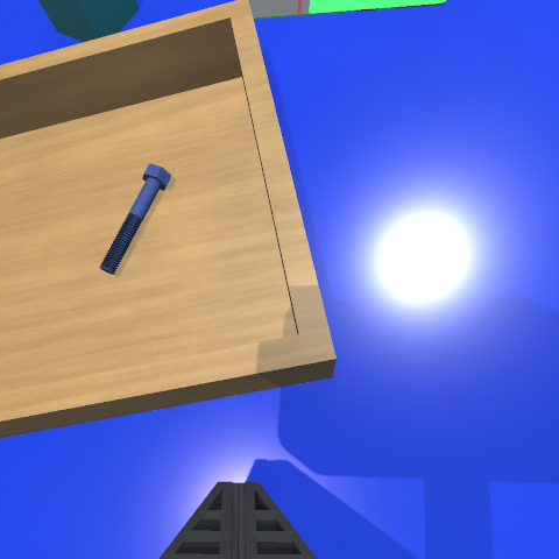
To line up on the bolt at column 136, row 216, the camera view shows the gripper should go up.
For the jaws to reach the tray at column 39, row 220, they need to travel 0.080 metres to the left, 0.038 metres up and 0.097 metres forward.
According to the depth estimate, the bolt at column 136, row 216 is 0.162 metres from the camera.
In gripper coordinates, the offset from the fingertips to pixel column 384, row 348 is 0.046 metres to the right, 0.013 metres up and 0.044 metres forward.
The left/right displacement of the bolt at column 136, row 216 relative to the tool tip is 0.037 metres to the left.
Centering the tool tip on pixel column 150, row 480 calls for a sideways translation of 0.027 metres to the left.
